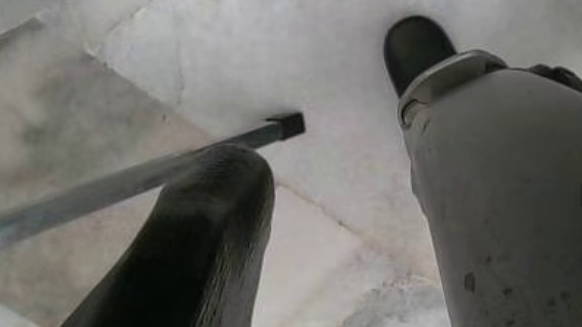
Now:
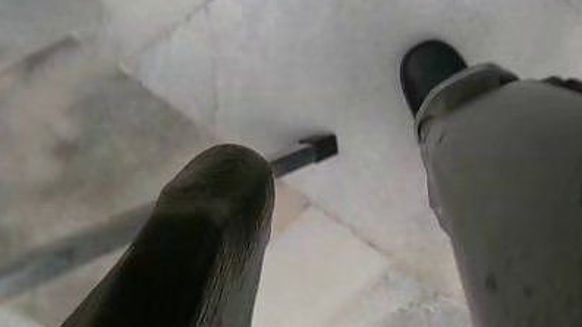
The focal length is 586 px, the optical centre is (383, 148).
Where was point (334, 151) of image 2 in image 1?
[301, 129]
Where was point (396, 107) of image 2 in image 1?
[362, 85]
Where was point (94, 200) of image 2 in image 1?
[64, 183]
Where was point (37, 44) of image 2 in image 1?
[1, 27]
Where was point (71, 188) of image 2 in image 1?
[40, 172]
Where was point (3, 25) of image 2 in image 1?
out of view
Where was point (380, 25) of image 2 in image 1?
[343, 1]
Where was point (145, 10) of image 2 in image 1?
out of view
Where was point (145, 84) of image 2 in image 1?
[111, 65]
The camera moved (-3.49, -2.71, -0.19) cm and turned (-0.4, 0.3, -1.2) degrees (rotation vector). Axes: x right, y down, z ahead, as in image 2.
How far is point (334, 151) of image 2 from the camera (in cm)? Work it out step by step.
In image 1: (301, 129)
Lens distortion: small
Without the rotation = (301, 129) rotated by (0.4, -0.3, 1.2) degrees = (298, 123)
Parallax in x = 298 - 334 = -36 px
Pixels from centre = 298 - 383 = -85 px
Depth = (focal length · move right - pixels from centre · move ahead) / parallax = (586 · (-3.49) - (-85) · (-0.19)) / (-36) = (-2045.14 - 16.15) / (-36) = -2061.29 / (-36) = 57.3 cm
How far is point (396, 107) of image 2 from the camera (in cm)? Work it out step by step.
In image 1: (362, 85)
Lens distortion: small
Without the rotation = (362, 85) rotated by (0.4, -0.3, 1.2) degrees = (360, 80)
Parallax in x = 360 - 396 = -36 px
Pixels from centre = 360 - 383 = -23 px
Depth = (focal length · move right - pixels from centre · move ahead) / parallax = (586 · (-3.49) - (-23) · (-0.19)) / (-36) = (-2045.14 - 4.37) / (-36) = -2049.51 / (-36) = 56.9 cm
